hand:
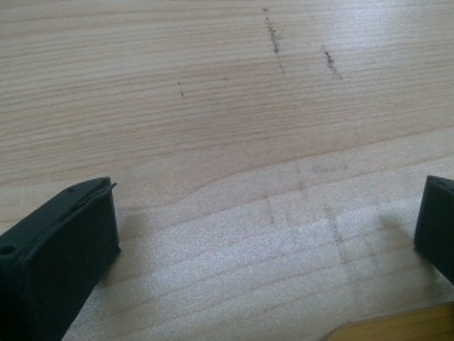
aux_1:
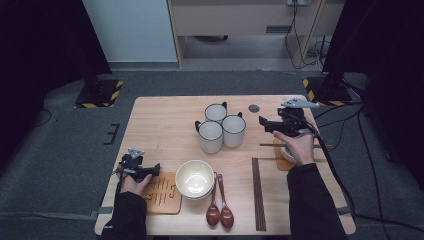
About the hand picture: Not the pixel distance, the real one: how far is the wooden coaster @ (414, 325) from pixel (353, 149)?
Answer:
About 5.8 cm.
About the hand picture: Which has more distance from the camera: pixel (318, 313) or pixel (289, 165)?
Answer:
Pixel (289, 165), I'd say.
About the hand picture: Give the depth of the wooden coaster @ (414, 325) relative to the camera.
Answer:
It's 8.1 cm away.
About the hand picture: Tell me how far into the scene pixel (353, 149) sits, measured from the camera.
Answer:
About 11.2 cm from the camera.
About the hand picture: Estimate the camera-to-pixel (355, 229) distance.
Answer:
Approximately 9.9 cm.
